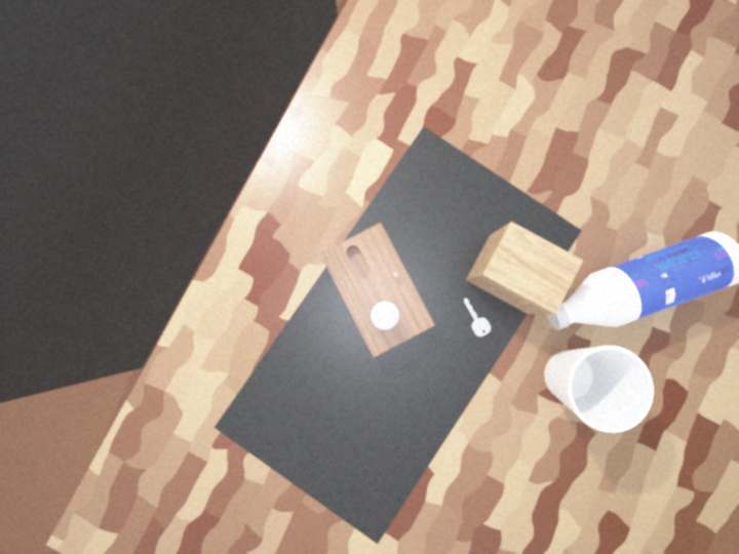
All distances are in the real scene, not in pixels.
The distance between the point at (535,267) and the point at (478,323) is 112 mm.
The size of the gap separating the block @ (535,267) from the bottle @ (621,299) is 7 mm.
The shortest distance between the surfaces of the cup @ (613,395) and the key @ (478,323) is 83 mm.
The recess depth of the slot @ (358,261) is 12 mm.
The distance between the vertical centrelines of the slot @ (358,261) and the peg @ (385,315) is 73 mm.
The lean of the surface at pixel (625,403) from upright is 8 deg.
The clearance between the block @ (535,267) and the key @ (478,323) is 21 mm.
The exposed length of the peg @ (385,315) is 33 mm.
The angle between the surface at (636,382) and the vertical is 8 deg.
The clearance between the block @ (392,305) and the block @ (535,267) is 67 mm.
